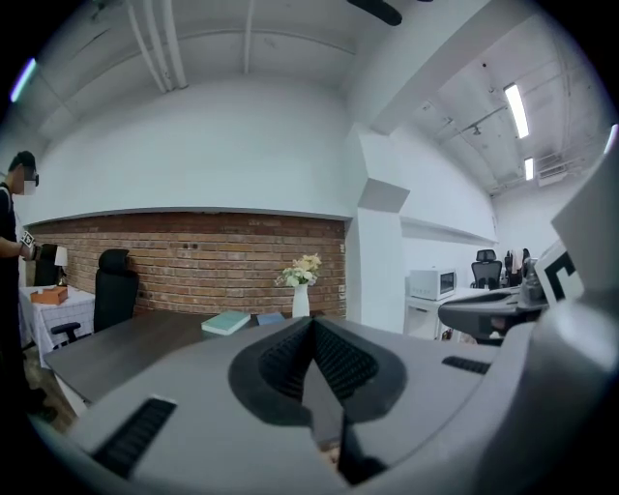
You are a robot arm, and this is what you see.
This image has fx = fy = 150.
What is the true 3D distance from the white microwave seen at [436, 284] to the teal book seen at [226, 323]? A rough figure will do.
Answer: 1.39 m.
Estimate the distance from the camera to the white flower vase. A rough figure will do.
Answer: 0.72 m.
